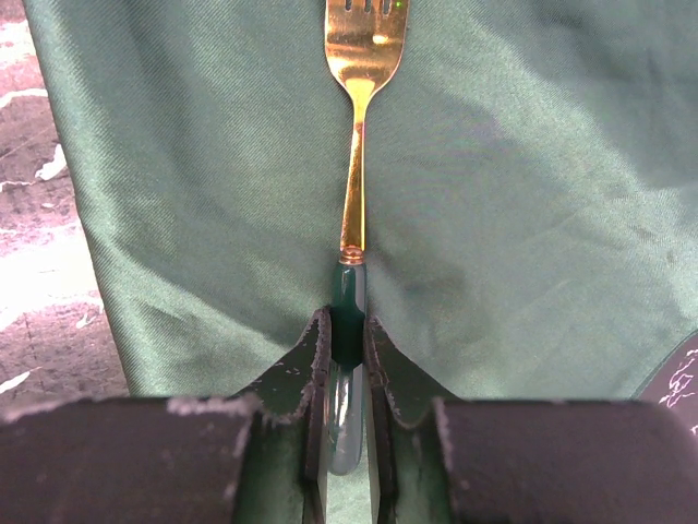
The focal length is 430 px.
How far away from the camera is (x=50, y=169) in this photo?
0.118 meters

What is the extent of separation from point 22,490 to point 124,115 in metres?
0.111

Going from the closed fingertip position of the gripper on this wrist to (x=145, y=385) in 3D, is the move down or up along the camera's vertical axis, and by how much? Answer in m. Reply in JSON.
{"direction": "down", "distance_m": 0.019}

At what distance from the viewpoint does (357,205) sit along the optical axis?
0.136 m

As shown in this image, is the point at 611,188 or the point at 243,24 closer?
the point at 243,24

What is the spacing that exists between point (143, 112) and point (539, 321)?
162mm

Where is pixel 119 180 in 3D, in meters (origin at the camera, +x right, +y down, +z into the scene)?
(-0.066, -0.024, 0.120)

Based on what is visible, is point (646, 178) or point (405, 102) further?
point (646, 178)

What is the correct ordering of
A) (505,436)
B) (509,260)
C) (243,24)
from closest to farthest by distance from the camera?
(505,436) → (243,24) → (509,260)

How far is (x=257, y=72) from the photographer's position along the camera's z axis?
123mm

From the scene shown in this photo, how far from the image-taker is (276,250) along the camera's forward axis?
5.46 inches

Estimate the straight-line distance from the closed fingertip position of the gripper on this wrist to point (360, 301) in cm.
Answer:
1.3

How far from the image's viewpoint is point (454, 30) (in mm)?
134

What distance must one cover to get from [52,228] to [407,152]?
11.0cm

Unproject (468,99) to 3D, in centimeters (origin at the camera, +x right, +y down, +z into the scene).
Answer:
(3.8, -5.6, 14.2)

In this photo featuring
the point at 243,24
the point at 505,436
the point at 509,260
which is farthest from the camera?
the point at 509,260

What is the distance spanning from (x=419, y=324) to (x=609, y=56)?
118mm

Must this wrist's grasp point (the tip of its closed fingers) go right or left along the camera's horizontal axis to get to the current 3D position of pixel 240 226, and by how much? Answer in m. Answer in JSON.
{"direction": "left", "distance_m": 0.034}

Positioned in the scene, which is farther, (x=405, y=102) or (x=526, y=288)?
(x=526, y=288)

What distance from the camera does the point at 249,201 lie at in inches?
5.21

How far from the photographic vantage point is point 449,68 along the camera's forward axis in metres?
0.138

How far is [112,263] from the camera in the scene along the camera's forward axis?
0.408 feet

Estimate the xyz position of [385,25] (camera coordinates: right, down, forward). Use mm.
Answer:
(9, -70, 123)

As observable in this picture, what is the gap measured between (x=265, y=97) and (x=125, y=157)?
0.043 meters

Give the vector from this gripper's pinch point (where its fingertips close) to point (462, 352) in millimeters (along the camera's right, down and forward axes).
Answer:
(46, 15, 22)

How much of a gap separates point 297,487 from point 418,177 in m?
0.109

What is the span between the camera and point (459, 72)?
5.46 inches
